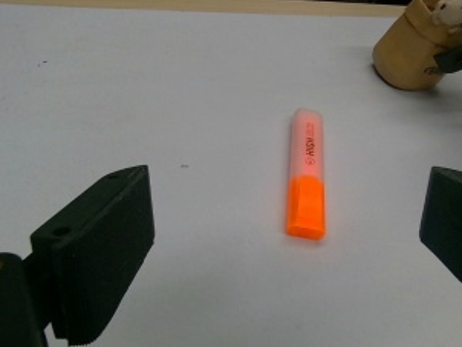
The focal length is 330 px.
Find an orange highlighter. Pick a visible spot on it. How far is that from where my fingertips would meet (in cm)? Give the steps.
Where the fingertips would meet: at (295, 186), depth ≈ 11.2 cm
Orange highlighter: at (305, 202), depth ≈ 21.3 cm
Ahead = object depth - fingertip depth = 21.3 - 11.2 = 10.1 cm
Right of the fingertips ≈ 1.5 cm
Down from the fingertips ≈ 1.2 cm
Distance = √(ahead² + right² + down²) = √(10.1² + 1.5² + 1.2²) = 10.3 cm
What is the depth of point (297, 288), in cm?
18.9
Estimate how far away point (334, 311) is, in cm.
18.5
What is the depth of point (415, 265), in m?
0.215
